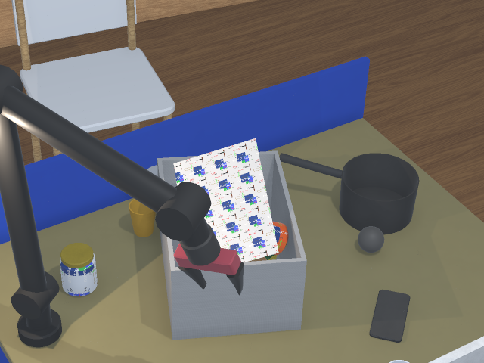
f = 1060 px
The range from the camera to the pot @ (x=373, y=184) is 9.5 feet.
The distance between the lens and the ball @ (x=370, y=239) is 8.7 feet.
The camera sees the cup @ (x=141, y=218) at a depth of 8.7 feet.
The depth of point (x=286, y=283) is 7.8 feet.
